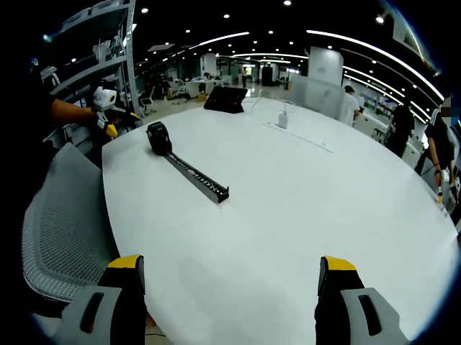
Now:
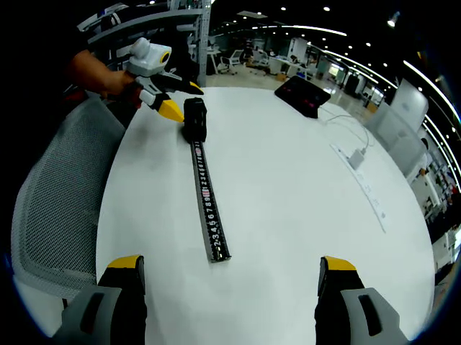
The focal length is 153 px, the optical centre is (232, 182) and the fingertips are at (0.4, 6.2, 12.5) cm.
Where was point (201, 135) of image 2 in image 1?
[168, 147]
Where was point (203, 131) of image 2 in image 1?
[169, 144]
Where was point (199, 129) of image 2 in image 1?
[165, 144]
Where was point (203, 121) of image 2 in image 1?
[167, 137]
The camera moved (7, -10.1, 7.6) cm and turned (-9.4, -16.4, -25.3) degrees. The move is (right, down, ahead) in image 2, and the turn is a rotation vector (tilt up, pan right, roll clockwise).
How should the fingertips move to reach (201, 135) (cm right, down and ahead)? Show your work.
In image 1: (168, 147)
Lens distortion: too large to triangulate
Depth by eye ≈ 30.4 cm
Right of the camera ≈ -6.5 cm
Down from the camera ≈ -9.9 cm
Offset = (right, down, depth) - fingertips = (-6.5, -9.9, 30.4) - (0.4, 6.2, 12.5) = (-6.9, -16.1, 17.9) cm
Would closing now pinch that exact spot? no
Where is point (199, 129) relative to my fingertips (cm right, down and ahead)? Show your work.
In image 1: (165, 144)
Lens distortion: too large to triangulate
Depth by eye ≈ 29.6 cm
Right of the camera ≈ -6.8 cm
Down from the camera ≈ -10.9 cm
Offset = (right, down, depth) - fingertips = (-6.8, -10.9, 29.6) - (0.4, 6.2, 12.5) = (-7.2, -17.1, 17.1) cm
Would closing now pinch that exact spot? no
